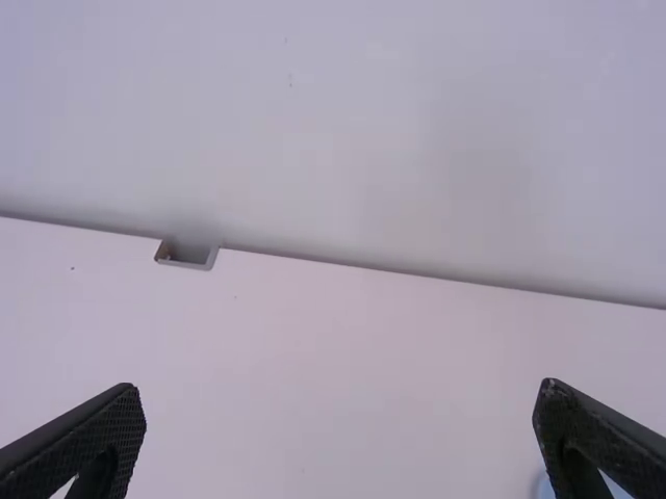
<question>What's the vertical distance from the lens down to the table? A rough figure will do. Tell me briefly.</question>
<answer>The lens's height over the table is 0.37 m.</answer>
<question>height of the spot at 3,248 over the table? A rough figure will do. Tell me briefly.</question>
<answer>Measured up from the table, the spot at 3,248 is at 0.00 m.</answer>
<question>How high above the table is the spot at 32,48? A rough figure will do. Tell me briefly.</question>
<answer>The spot at 32,48 is 0.20 m above the table.</answer>
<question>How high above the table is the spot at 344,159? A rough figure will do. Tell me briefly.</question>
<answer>The spot at 344,159 is 0.13 m above the table.</answer>
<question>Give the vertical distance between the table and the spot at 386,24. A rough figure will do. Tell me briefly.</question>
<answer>The spot at 386,24 is 0.25 m above the table.</answer>
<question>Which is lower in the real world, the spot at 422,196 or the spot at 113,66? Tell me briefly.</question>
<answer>Of the spot at 422,196 and the spot at 113,66, the spot at 422,196 is lower.</answer>
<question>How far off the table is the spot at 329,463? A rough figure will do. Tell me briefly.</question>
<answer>Relative to the table, the height of the spot at 329,463 is 0.00 m.</answer>
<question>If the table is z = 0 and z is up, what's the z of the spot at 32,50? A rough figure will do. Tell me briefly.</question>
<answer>Measured up from the table, the spot at 32,50 is at 0.20 m.</answer>
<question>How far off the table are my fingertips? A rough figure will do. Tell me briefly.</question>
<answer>The tool tip's height over the table is 0.27 m.</answer>
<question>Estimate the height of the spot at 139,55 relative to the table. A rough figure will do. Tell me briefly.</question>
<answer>Relative to the table, the height of the spot at 139,55 is 0.20 m.</answer>
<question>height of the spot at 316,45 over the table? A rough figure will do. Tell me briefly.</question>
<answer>Relative to the table, the height of the spot at 316,45 is 0.23 m.</answer>
